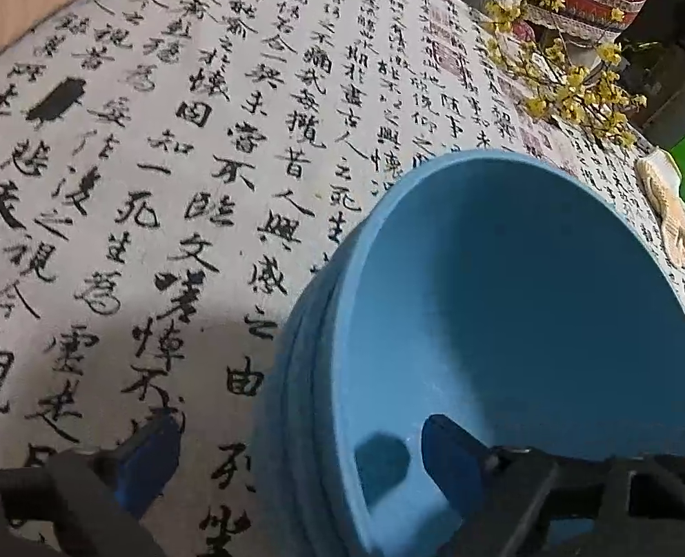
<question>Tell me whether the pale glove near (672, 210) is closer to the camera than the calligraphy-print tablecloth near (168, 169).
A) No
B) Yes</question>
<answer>A) No</answer>
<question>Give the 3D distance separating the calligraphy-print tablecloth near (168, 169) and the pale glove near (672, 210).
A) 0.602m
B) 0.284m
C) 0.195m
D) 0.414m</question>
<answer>A) 0.602m</answer>
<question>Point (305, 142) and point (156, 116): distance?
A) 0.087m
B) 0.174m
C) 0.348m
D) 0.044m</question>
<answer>A) 0.087m</answer>
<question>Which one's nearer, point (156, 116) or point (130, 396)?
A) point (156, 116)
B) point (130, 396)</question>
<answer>B) point (130, 396)</answer>
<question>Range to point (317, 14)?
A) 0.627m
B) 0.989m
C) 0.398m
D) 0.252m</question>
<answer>C) 0.398m</answer>
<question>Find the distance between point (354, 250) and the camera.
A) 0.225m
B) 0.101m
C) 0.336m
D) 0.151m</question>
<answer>B) 0.101m</answer>
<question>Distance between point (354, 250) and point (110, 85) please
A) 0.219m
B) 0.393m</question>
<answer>A) 0.219m</answer>
